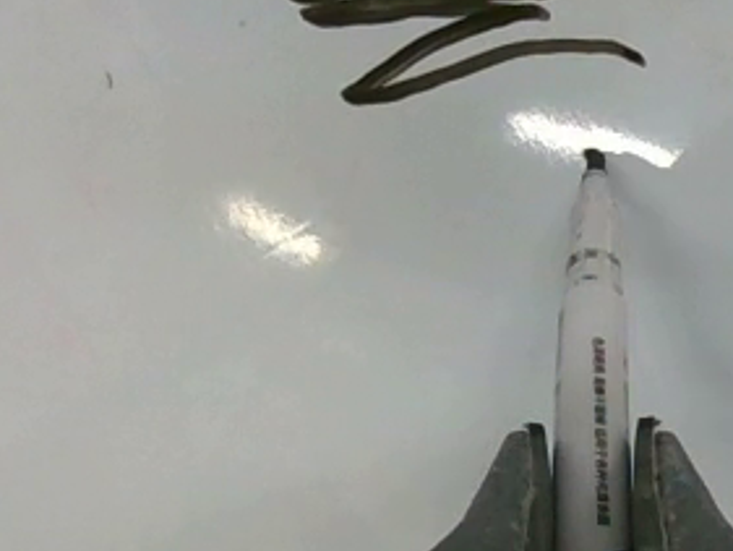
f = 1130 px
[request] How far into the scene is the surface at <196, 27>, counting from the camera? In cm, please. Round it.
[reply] 21 cm
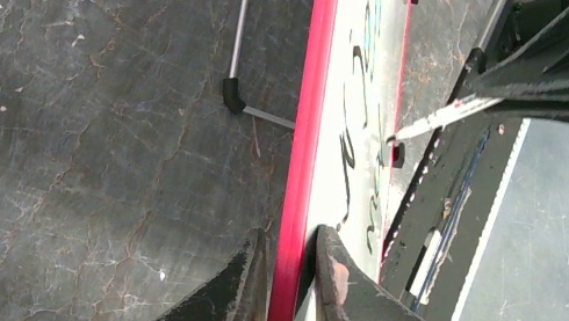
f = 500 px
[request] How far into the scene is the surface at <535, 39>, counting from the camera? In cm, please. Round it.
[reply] 29 cm
